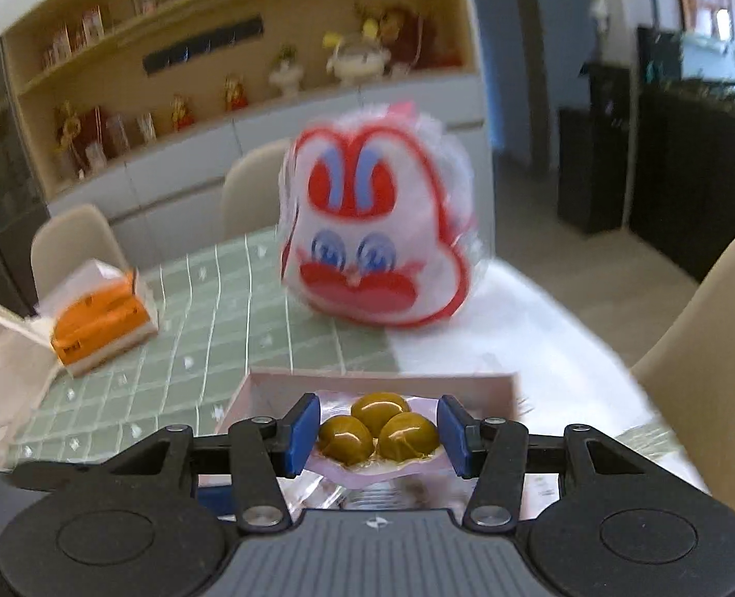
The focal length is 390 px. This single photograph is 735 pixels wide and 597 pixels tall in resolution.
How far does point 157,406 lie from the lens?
354 mm

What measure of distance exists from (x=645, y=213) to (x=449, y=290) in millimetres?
2062

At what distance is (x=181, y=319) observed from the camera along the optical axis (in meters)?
0.48

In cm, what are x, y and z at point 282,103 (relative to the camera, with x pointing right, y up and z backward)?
(-27.4, 62.1, -110.1)

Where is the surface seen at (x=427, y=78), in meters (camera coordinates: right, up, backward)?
(0.190, 0.722, -1.109)

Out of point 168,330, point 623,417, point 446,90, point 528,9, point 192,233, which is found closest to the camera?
point 623,417

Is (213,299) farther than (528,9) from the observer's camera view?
No

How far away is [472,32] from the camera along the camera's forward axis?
1.02 metres

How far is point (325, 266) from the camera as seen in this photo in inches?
14.53

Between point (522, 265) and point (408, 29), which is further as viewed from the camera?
point (522, 265)

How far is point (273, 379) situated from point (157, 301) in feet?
1.22

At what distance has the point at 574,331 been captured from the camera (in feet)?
1.05

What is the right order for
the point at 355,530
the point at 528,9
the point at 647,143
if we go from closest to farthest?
the point at 355,530 → the point at 647,143 → the point at 528,9

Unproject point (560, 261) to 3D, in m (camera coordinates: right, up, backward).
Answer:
(0.998, 0.200, -1.827)

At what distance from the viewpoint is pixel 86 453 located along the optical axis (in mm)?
308

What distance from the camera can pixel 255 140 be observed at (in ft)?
3.74

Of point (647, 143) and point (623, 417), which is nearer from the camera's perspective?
point (623, 417)

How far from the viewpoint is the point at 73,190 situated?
107.2 centimetres

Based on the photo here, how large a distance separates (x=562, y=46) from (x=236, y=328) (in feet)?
8.75

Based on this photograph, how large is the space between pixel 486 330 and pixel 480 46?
1158 mm

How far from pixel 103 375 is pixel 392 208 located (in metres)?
0.41

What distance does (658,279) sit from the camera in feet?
5.07

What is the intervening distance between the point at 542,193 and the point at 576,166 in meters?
0.63
